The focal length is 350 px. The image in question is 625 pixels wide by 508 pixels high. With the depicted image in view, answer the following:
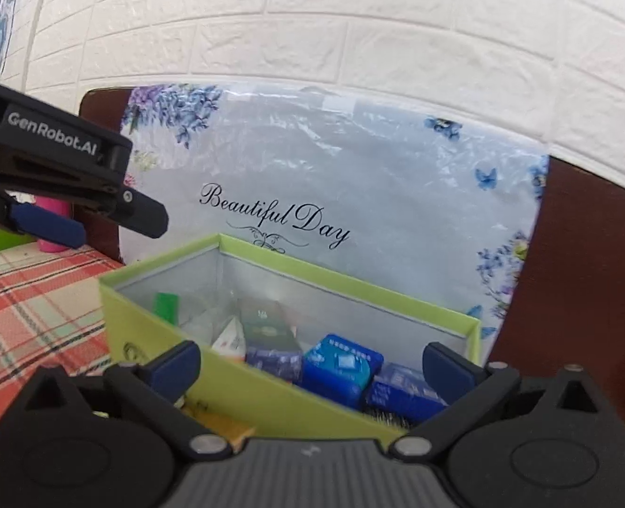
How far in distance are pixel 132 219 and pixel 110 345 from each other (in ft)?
0.574

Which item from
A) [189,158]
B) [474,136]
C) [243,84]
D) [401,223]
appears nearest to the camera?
[474,136]

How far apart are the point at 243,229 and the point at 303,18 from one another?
0.753 ft

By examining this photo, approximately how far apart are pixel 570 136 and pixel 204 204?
370 millimetres

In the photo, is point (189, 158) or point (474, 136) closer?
point (474, 136)

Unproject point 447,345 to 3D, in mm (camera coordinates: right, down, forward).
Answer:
(118, 79, 283)

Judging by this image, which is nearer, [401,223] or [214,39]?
[401,223]

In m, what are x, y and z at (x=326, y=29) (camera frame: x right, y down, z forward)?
(0.014, -0.219, 0.291)

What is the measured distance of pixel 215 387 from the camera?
0.197 meters

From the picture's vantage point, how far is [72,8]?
43.9cm

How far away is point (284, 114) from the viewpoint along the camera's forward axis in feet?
1.004

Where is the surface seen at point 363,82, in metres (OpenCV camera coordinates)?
(0.047, -0.157, 0.292)

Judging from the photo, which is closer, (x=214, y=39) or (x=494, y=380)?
(x=494, y=380)

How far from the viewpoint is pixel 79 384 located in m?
0.073

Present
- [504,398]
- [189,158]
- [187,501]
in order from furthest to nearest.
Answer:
1. [189,158]
2. [504,398]
3. [187,501]

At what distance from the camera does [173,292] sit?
1.024 ft

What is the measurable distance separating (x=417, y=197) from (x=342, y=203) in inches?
2.59

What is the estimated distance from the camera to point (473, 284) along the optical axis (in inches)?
10.73

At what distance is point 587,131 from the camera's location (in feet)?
0.718

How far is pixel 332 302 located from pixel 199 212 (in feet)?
0.581

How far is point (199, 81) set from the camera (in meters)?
0.359

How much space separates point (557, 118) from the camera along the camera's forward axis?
229 millimetres

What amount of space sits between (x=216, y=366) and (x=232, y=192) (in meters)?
0.205
